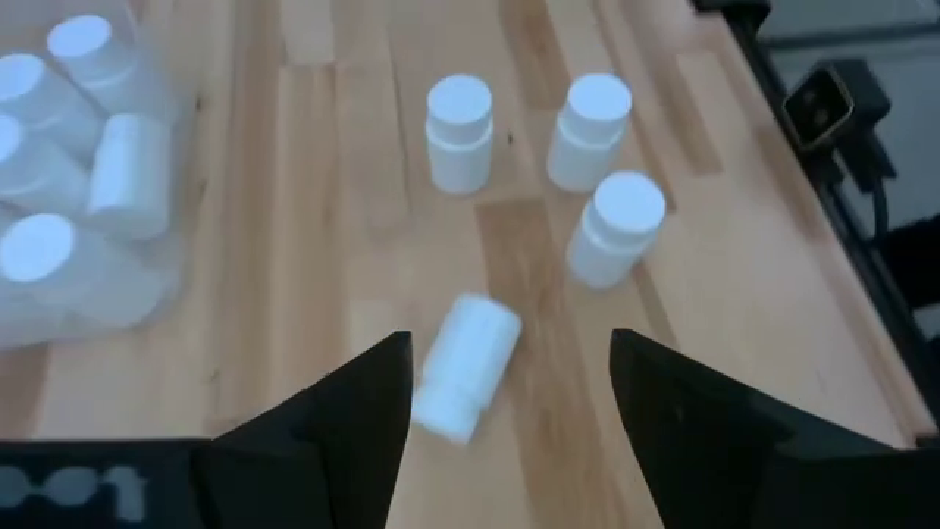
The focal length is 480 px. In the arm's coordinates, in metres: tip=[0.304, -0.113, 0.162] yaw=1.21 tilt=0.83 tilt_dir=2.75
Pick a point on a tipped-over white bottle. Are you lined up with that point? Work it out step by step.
Tipped-over white bottle: at (481, 329)
Going straight down, the gripper lands at: (484, 447)
Offset right in the picture ~ -0.003 m
Offset up in the picture ~ 0.052 m
Picture right, in the arm's axes = (cos(yaw), sin(yaw)) = (cos(1.21), sin(1.21)) = (0.353, 0.936)
Picture up, in the arm's axes = (-sin(yaw), cos(yaw)) = (-0.936, 0.353)
Move = offset right * picture right + offset up * picture up = -0.003 * (0.353, 0.936) + 0.052 * (-0.936, 0.353) = (-0.050, 0.016) m
New position = tip + move = (0.304, -0.113) + (-0.050, 0.016) = (0.254, -0.097) m
Length of the move = sqrt((-0.050)**2 + 0.016**2) = 0.052 m
Lined up (within 0.02 m)? 0.052 >= 0.02, so no
